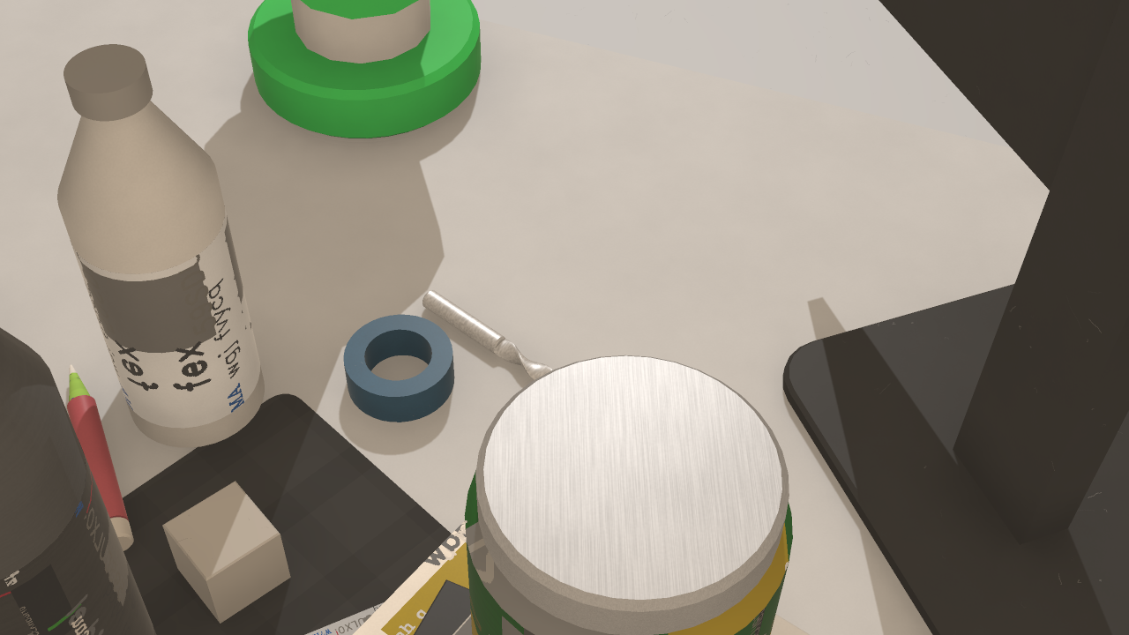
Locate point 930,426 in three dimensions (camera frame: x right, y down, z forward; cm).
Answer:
(17.1, 5.1, 64.1)

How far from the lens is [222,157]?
775mm

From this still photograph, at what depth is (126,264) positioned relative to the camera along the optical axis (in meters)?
0.547

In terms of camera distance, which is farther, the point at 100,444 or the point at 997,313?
the point at 997,313

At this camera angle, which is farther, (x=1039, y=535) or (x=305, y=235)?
(x=305, y=235)

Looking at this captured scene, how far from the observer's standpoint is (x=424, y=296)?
27.29 inches

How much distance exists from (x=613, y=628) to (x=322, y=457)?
0.335 meters

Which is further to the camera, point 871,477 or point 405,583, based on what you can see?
point 871,477

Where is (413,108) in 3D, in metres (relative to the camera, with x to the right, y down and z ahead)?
(-0.085, -0.118, 0.777)

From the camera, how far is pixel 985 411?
1.958 ft

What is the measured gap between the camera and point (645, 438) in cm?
34.8

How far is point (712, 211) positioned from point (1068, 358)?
0.260 m

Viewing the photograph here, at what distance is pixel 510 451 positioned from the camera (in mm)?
344

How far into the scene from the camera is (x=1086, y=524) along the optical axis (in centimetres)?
60.6

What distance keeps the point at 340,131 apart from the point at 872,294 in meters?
0.309

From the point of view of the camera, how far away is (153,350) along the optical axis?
58.5 cm

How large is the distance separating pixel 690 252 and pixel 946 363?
0.146 metres
